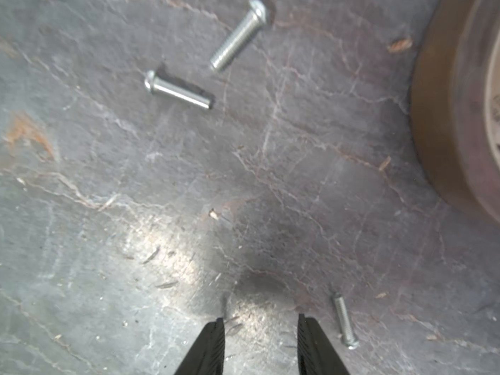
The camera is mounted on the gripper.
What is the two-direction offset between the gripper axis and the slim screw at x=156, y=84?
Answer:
Left by 4 centimetres; up by 9 centimetres.
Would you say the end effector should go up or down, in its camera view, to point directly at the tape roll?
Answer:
Up.
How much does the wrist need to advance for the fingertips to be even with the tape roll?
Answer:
Approx. 1 centimetre.
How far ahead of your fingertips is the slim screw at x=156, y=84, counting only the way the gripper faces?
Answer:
Approx. 3 centimetres.
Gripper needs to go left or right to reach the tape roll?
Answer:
Right.
